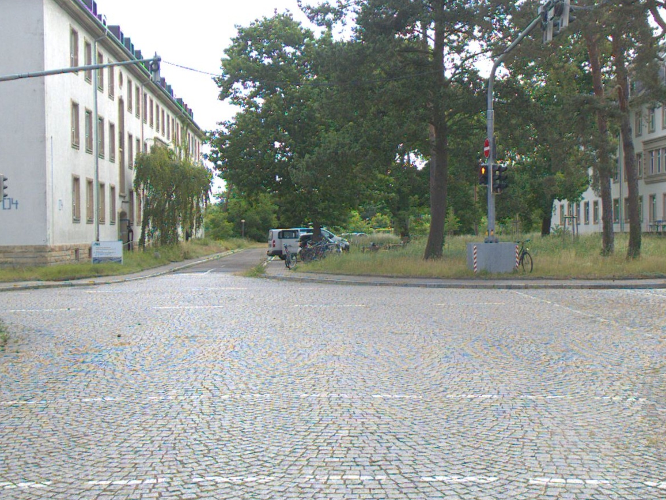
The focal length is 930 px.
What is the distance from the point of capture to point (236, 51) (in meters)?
51.4

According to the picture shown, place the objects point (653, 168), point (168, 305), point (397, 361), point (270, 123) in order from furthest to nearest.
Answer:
point (653, 168), point (270, 123), point (168, 305), point (397, 361)

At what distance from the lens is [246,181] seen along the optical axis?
48156mm

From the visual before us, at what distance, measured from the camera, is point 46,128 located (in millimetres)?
40331

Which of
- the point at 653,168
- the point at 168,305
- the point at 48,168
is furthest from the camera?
the point at 653,168

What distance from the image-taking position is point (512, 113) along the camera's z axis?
122ft

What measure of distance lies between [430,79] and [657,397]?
2717 centimetres

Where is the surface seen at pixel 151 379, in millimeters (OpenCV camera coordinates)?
(-1933, 1307, 9913)

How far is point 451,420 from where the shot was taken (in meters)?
7.64

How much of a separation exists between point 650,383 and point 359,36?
2577 cm

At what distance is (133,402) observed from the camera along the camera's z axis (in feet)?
28.1

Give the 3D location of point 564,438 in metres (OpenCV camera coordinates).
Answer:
(1.74, 1.34, 7.00)

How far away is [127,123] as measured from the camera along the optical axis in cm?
5946

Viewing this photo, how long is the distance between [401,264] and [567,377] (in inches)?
883

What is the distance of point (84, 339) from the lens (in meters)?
14.0

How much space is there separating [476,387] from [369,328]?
5.82 meters

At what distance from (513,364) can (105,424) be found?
5010mm

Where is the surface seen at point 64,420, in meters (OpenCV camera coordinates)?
(-2.25, 1.36, 7.83)

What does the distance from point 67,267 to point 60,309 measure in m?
18.9

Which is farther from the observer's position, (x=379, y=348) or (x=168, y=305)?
(x=168, y=305)

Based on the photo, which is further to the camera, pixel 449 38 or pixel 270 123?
pixel 270 123

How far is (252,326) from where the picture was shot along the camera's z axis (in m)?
15.3

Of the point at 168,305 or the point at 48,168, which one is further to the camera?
the point at 48,168
